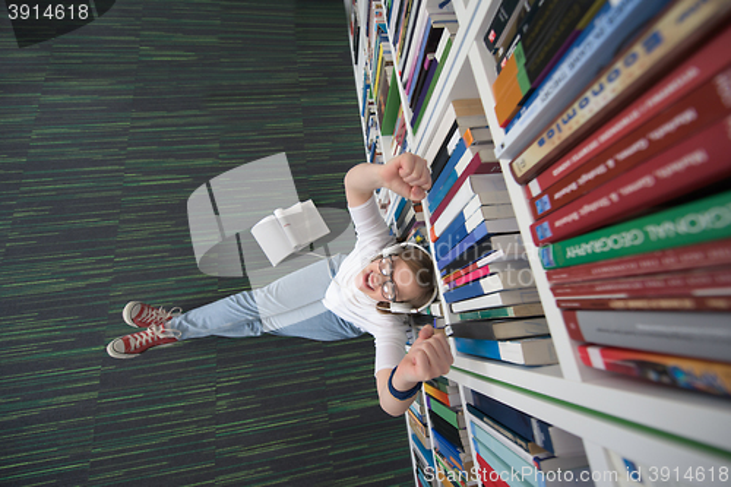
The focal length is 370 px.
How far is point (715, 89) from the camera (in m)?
0.33
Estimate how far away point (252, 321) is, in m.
1.45
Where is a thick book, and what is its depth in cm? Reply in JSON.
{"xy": [529, 426], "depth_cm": 60.8}
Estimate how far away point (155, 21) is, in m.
1.90
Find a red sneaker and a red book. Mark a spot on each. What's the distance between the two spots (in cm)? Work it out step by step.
Red sneaker: at (142, 341), depth ≈ 138.1 cm
Red book: at (470, 170), depth ≈ 68.0 cm
Offset in the image plane ≈ 115.4 cm
Depth offset = 138.1 - 68.0 = 70.1 cm
Total distance = √(offset in the image plane² + depth offset²) = √(115.4² + 70.1²) = 135.0 cm
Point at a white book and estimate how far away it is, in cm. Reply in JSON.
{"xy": [497, 300], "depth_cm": 62.6}
